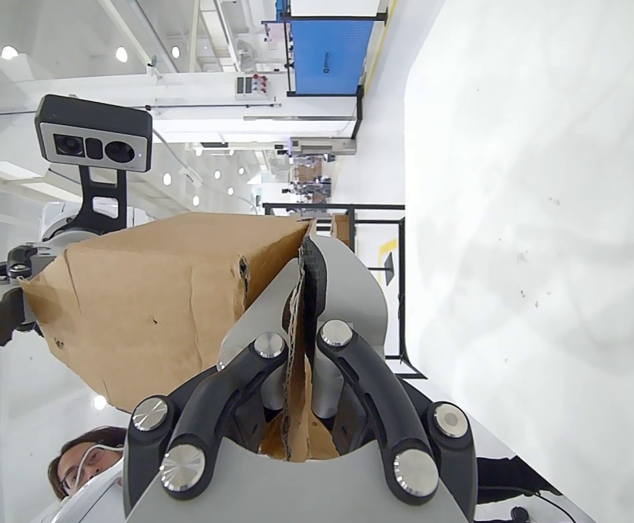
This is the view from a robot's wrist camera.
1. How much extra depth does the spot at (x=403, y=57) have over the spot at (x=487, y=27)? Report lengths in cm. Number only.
220.1
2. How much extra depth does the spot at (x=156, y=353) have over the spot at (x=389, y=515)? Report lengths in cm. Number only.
6.2
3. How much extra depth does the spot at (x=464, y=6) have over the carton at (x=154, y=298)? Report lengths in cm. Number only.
27.4
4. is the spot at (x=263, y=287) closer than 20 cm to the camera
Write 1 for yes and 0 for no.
1
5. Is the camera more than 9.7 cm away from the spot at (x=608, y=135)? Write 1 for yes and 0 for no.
1
